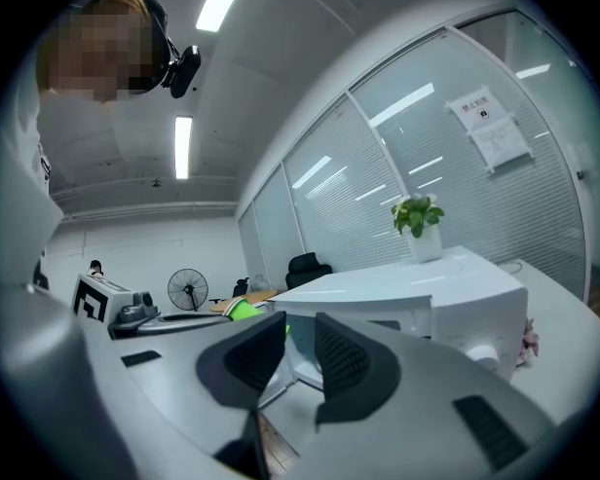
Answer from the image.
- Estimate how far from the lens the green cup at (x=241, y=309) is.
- 17 cm
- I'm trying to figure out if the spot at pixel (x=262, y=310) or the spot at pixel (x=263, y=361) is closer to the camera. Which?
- the spot at pixel (x=263, y=361)
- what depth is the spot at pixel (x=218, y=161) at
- 278 cm
